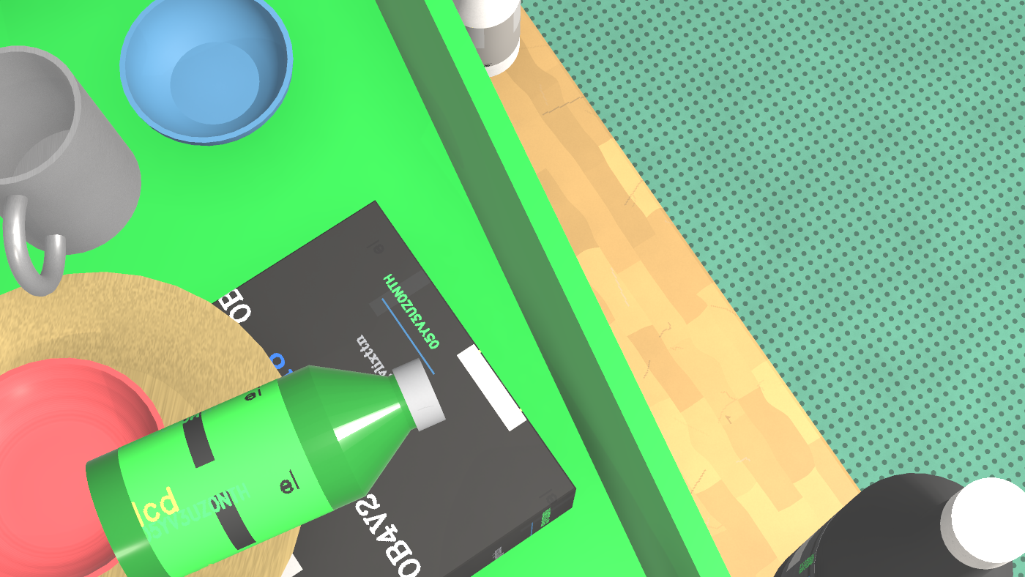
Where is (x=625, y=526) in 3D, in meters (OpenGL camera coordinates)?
(0.058, -0.121, -0.913)

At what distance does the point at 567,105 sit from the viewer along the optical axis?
99.3 centimetres

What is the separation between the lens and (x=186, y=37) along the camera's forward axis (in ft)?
3.25

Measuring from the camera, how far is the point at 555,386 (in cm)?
94.5

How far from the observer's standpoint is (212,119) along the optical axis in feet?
3.22

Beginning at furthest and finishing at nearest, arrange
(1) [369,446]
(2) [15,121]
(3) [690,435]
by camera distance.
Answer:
(3) [690,435] > (2) [15,121] > (1) [369,446]

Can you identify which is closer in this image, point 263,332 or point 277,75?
point 263,332

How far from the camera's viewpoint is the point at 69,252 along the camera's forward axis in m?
0.88

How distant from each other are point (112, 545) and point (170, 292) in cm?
15.4

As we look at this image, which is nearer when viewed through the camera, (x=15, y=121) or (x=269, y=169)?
(x=15, y=121)

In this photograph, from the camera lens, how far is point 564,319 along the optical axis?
2.683 feet

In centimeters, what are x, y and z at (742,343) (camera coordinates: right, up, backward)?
(12.3, -3.0, -95.5)

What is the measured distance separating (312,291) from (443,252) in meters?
0.10

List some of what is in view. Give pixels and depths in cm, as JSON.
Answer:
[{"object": "mug", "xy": [67, 183], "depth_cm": 81.8}]

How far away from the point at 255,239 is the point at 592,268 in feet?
0.60

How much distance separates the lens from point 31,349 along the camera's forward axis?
0.86 m

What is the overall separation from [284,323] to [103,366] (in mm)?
94

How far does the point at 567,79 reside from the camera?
1.00m
